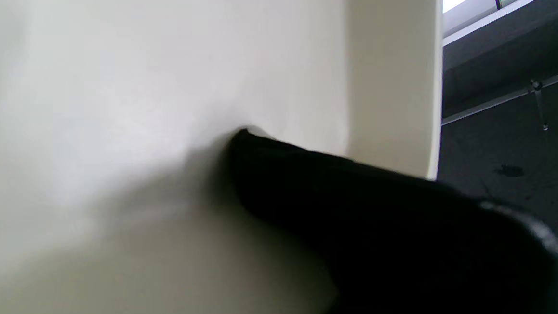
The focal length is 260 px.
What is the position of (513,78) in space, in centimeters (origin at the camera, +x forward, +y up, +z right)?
(260.0, 73.2, 219.9)

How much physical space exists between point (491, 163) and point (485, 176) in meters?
0.128

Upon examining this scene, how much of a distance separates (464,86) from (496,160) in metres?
0.906

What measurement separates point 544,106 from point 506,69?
518 millimetres

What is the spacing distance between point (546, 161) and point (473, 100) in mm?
869

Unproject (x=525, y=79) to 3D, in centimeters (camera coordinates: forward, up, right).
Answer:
(254.3, 71.1, 226.4)

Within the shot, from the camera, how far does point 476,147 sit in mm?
2466

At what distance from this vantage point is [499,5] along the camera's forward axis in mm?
2721

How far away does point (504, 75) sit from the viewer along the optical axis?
2.648m

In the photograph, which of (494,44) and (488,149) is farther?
(494,44)

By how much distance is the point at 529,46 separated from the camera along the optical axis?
8.402 ft

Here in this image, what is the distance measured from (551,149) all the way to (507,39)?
1.164 metres

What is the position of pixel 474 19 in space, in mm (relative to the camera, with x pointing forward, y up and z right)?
(2827, 1404, 1999)

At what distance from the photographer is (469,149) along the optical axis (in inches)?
98.00

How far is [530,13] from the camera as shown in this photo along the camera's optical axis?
8.445 feet

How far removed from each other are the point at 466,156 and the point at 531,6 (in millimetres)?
1529

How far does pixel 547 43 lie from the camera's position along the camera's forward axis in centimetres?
248.6

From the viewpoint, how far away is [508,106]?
248.2 cm

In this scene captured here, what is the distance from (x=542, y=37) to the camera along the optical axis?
251.1cm
